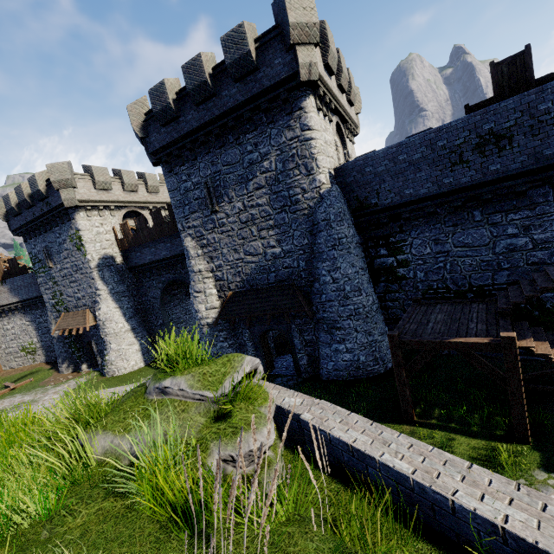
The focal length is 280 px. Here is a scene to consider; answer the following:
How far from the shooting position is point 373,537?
9.11 ft

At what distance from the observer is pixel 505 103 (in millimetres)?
9812

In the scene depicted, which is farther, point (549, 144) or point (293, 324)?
point (293, 324)

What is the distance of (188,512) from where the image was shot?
2.96 metres

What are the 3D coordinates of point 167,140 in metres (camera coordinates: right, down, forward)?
(-6.18, -7.70, 15.64)

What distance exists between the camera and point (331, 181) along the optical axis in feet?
43.6

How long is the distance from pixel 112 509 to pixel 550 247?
14605 millimetres

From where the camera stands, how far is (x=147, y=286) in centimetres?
2483

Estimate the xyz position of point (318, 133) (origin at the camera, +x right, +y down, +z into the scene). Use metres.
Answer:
(1.93, -6.60, 12.76)

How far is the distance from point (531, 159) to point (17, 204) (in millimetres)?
34799

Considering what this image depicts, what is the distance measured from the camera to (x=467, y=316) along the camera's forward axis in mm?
9656

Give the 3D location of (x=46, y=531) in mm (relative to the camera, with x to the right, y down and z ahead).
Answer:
(-2593, 2855, 3113)

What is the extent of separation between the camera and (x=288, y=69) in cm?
1195

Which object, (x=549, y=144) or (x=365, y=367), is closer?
(x=549, y=144)

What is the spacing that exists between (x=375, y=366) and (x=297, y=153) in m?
10.6

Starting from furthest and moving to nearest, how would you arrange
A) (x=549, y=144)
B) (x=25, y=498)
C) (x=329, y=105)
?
1. (x=329, y=105)
2. (x=549, y=144)
3. (x=25, y=498)

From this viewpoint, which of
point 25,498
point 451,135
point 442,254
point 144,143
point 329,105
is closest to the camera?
point 25,498

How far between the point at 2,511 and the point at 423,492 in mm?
4886

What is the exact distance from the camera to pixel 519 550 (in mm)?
2164

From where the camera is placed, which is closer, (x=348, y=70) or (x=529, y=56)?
(x=529, y=56)

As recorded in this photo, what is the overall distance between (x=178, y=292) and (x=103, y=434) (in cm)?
2283

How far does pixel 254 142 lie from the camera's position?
13.9 meters

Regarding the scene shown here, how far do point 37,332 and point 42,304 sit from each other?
3.75 meters
